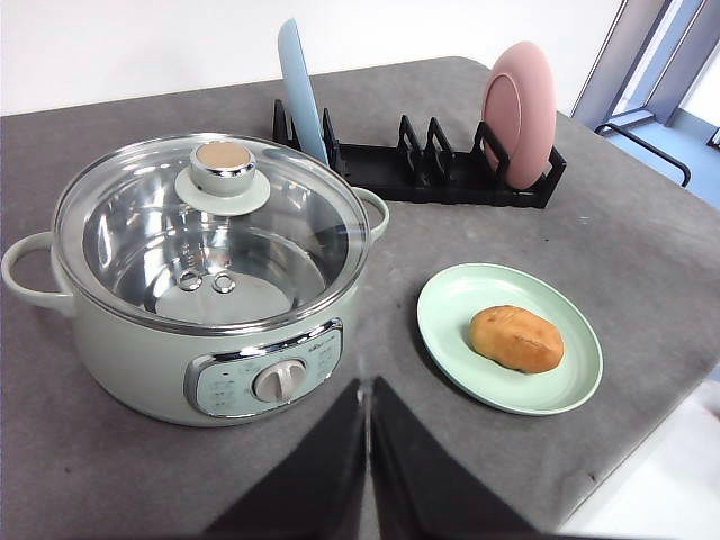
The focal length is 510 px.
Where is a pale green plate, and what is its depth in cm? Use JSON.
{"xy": [450, 297], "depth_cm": 59.8}
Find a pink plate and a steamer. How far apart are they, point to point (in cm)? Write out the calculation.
Pink plate: pixel (520, 126), depth ≈ 66.9 cm
Steamer: pixel (136, 350), depth ≈ 34.8 cm
Difference in the image plane ≈ 42.6 cm
Depth difference = 66.9 - 34.8 = 32.1 cm
Straight-line distance = sqrt(difference in the image plane^2 + depth difference^2) = sqrt(42.6^2 + 32.1^2) = 53.3 cm
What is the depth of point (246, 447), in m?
0.427
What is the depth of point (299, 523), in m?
0.070
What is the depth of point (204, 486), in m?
0.398
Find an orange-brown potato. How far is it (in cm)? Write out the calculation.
Pixel: (516, 339)
Edge pixels: (473, 317), (560, 360)
Span in the image = sqrt((560 - 473)^2 + (360 - 317)^2) = 97 px
Physical span ≈ 9.4 cm
Depth = focal length * physical span / span in the image = 510 * 9.4 / 97 = 49.4 cm
